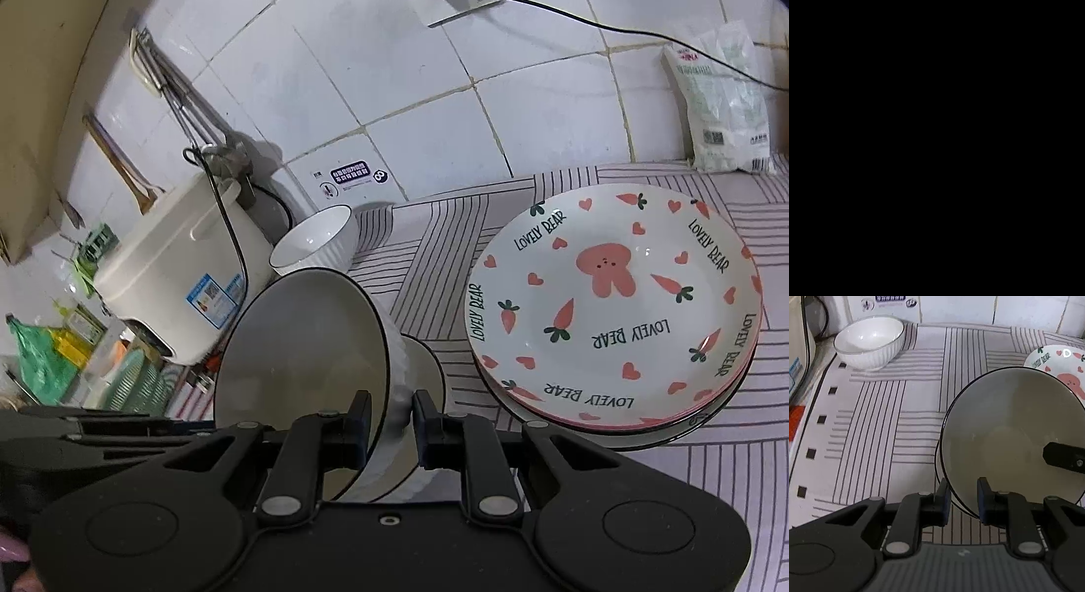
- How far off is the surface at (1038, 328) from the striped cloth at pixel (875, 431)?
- 38.9 centimetres
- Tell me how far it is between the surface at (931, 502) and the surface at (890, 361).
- 31.7 centimetres
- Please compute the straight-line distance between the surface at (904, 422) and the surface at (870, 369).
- 11.2 centimetres
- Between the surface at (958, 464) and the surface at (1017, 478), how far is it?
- 5.3 centimetres
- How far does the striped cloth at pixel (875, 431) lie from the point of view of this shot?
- 29.9 centimetres
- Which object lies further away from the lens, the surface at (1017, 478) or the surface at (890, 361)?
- the surface at (890, 361)
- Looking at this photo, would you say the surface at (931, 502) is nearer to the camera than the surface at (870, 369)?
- yep
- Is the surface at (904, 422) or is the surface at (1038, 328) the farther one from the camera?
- the surface at (1038, 328)
